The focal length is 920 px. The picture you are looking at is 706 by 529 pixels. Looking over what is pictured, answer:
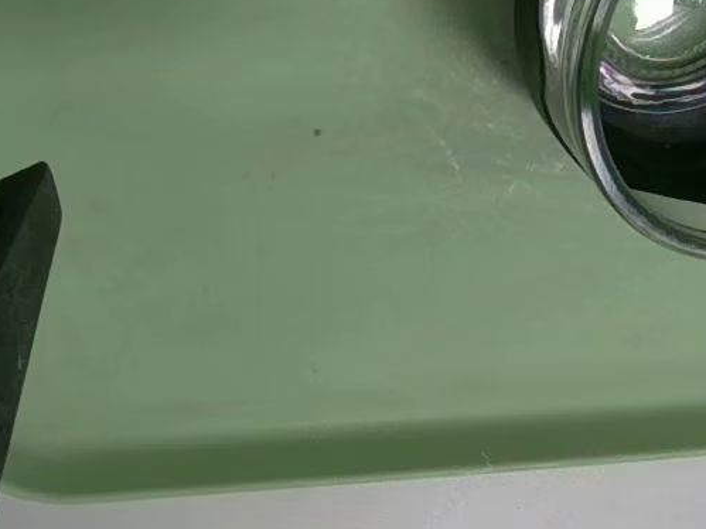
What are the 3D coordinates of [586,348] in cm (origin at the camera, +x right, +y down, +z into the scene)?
(5.8, 2.1, 22.9)

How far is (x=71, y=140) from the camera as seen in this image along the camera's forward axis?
0.604 ft

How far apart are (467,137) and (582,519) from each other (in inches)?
5.04

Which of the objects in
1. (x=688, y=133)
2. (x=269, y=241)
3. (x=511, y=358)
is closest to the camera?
(x=688, y=133)

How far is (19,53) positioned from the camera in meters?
0.174

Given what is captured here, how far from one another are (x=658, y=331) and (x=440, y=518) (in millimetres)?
79

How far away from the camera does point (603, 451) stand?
0.776 ft

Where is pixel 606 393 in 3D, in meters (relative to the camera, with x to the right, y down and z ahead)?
(0.065, 0.033, 0.237)

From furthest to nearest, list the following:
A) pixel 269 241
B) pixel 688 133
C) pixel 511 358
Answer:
pixel 511 358 → pixel 269 241 → pixel 688 133

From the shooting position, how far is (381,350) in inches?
8.67

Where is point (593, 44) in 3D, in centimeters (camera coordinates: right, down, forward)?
(3.9, -3.5, 14.6)

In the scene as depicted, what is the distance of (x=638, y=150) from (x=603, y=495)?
0.124 meters

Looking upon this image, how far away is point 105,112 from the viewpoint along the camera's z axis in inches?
7.18

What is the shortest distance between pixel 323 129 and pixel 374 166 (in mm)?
14

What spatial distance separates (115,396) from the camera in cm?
21.6

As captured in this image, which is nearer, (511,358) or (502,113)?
(502,113)

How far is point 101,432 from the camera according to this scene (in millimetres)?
221

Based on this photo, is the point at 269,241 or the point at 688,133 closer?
the point at 688,133

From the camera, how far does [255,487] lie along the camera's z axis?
0.223 m

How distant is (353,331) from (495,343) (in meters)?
0.036

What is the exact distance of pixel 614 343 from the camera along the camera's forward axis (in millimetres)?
230

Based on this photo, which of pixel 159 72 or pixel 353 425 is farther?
pixel 353 425
